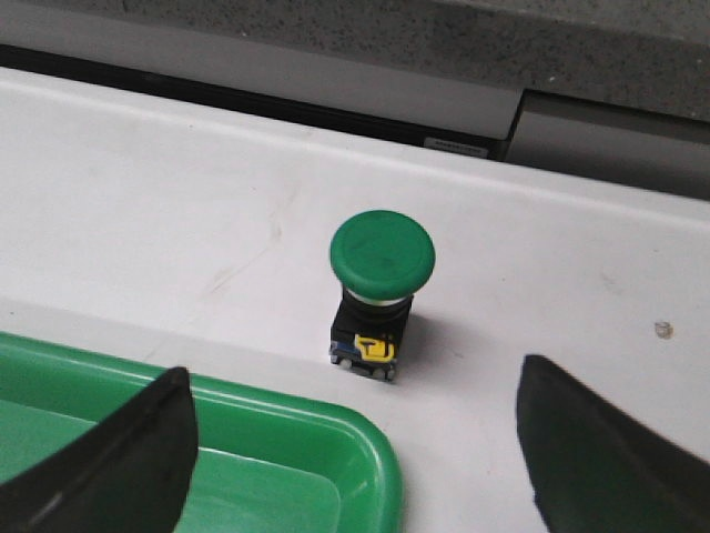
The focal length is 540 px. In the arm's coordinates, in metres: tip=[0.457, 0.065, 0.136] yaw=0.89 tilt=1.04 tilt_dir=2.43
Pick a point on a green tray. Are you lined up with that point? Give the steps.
Green tray: pixel (290, 463)
Going straight down, the gripper lands at: (352, 523)
Gap right in the picture ≈ -0.025 m
Gap up in the picture ≈ 0.024 m
Picture right, in the arm's axes = (cos(yaw), sin(yaw)) = (cos(0.89), sin(0.89)) = (0.629, 0.777)
Picture up, in the arm's axes = (-sin(yaw), cos(yaw)) = (-0.777, 0.629)
Move = gap right × picture right + gap up × picture up = -0.025 × (0.629, 0.777) + 0.024 × (-0.777, 0.629) = (-0.034, -0.004) m
Goal = tip + move = (0.457, 0.065) + (-0.034, -0.004) = (0.423, 0.061) m
Distance to move = √((-0.034)² + (-0.004)²) = 0.034 m
Lined up (within 0.02 m)? 0.034 ≥ 0.02, so no
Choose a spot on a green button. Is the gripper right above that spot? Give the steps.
Green button: pixel (381, 249)
Going straight down, the gripper lands at: (352, 523)
Gap right in the picture ≈ 0.008 m
Gap up in the picture ≈ 0.074 m
Picture right, in the arm's axes = (cos(yaw), sin(yaw)) = (cos(0.89), sin(0.89)) = (0.629, 0.777)
Picture up, in the arm's axes = (-sin(yaw), cos(yaw)) = (-0.777, 0.629)
Move = gap right × picture right + gap up × picture up = 0.008 × (0.629, 0.777) + 0.074 × (-0.777, 0.629) = (-0.052, 0.053) m
Goal = tip + move = (0.457, 0.065) + (-0.052, 0.053) = (0.405, 0.118) m
Distance to move = √((-0.052)² + 0.053²) = 0.074 m
Lined up (within 0.02 m)? 0.074 ≥ 0.02, so no
